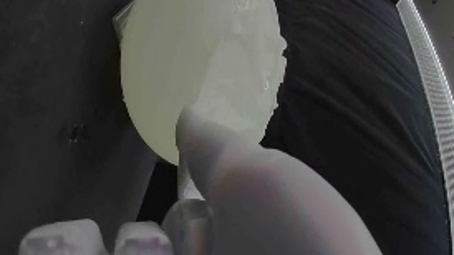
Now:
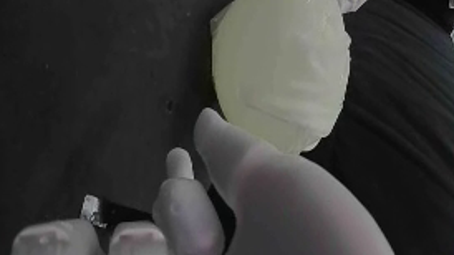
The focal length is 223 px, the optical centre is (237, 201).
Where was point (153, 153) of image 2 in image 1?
[63, 191]
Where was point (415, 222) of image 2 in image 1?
[363, 190]
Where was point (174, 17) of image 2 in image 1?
[63, 30]
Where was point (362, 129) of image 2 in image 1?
[306, 103]
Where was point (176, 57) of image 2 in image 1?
[73, 75]
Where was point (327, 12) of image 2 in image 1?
out of view
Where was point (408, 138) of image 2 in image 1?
[353, 107]
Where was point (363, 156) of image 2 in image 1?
[308, 130]
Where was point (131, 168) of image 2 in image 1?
[39, 218]
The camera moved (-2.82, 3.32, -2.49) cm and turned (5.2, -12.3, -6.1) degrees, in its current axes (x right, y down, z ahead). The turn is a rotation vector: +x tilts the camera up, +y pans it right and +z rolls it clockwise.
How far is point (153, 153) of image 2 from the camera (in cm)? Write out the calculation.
In image 1: (63, 191)
Lens distortion: too large to triangulate
Depth ≈ 21.2 cm
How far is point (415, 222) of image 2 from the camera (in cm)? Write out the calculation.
In image 1: (363, 190)
Lens distortion: too large to triangulate
Depth ≈ 79.0 cm
